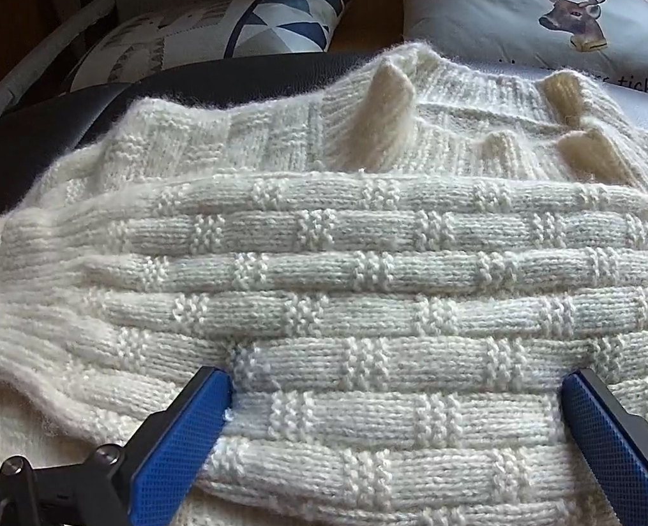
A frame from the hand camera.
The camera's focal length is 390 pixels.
Query: Camera distance of the point at (396, 27)?
(1) 118.8 cm (2) 63.3 cm
Result: (2)
Query: Give me the range from the camera to the point at (150, 6).
(1) 235.5 cm (2) 125.2 cm (3) 66.6 cm
Result: (3)
Query: For the point at (297, 343) and the point at (516, 493), how much farther from the camera is the first?
(1) 6.0 cm (2) 0.9 cm (3) 1.7 cm (4) 3.2 cm
Result: (4)
